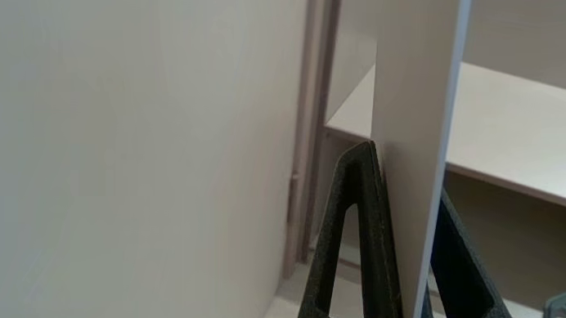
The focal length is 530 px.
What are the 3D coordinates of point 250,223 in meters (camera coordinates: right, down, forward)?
(-0.052, 0.110, 0.911)

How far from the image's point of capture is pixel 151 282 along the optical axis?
25.33 inches

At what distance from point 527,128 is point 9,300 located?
0.987 meters

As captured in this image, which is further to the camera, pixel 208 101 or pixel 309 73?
pixel 309 73

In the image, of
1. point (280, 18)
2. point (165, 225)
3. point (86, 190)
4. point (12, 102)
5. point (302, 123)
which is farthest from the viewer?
point (302, 123)

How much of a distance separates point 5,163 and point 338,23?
2.151 feet

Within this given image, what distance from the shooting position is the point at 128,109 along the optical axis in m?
0.518

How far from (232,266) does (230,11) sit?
42.2 cm

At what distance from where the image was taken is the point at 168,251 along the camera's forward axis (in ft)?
2.171

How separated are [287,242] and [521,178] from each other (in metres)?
0.497

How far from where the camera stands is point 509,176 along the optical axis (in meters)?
0.940

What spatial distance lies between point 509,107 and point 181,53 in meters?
0.831

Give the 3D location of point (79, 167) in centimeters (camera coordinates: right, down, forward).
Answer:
(-17.3, 0.7, 47.6)

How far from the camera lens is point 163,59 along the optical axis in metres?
0.547

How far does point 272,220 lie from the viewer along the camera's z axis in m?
1.014

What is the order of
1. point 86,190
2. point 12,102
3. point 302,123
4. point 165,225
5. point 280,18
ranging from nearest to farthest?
point 12,102 < point 86,190 < point 165,225 < point 280,18 < point 302,123

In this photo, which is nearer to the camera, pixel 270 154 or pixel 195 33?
pixel 195 33

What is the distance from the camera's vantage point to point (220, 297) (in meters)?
0.871

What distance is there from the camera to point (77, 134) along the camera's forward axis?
0.462m

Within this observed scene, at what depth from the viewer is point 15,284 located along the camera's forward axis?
1.448 feet

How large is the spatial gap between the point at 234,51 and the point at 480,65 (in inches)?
32.60

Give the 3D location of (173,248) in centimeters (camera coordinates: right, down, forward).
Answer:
(-13.3, 11.2, 67.4)

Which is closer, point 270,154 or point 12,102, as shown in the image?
point 12,102
